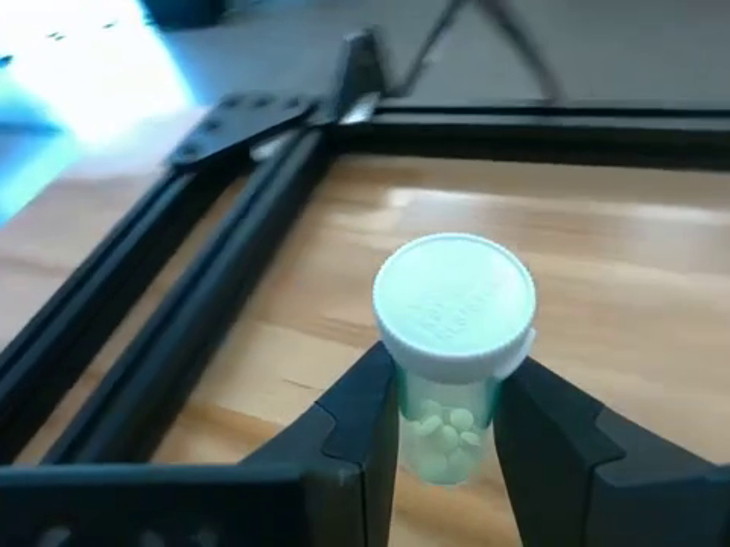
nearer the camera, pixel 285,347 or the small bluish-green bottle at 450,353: the small bluish-green bottle at 450,353
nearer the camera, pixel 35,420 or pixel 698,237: pixel 698,237
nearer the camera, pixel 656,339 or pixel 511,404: pixel 511,404
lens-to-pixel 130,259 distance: 231 mm
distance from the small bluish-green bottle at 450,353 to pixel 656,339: 114 mm
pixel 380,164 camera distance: 250 mm
